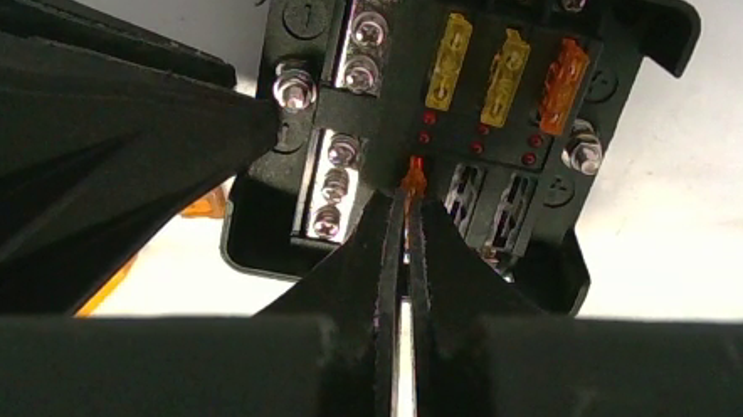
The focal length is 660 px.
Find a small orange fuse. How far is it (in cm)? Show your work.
Pixel: (569, 69)
Endpoints: (543, 132), (577, 44)
Size in pixels = sqrt((577 - 543)^2 + (132 - 44)^2) = 94 px
Physical size ≈ 2.0 cm
Depth = focal length * physical size / size in pixels = 660 * 2.0 / 94 = 14.0 cm
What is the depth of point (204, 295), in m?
0.198
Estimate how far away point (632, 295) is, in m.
0.202
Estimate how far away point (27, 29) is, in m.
0.123
